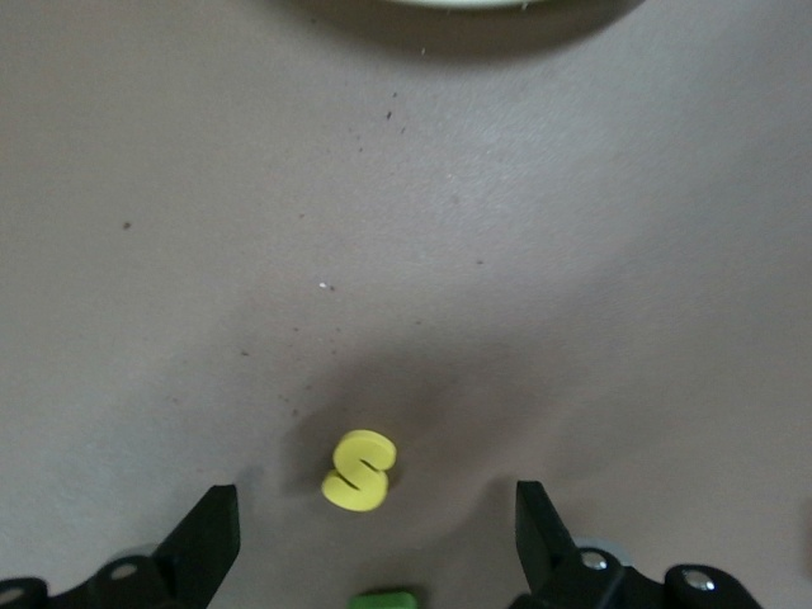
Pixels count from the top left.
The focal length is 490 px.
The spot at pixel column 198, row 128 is 0.0 in above the table.
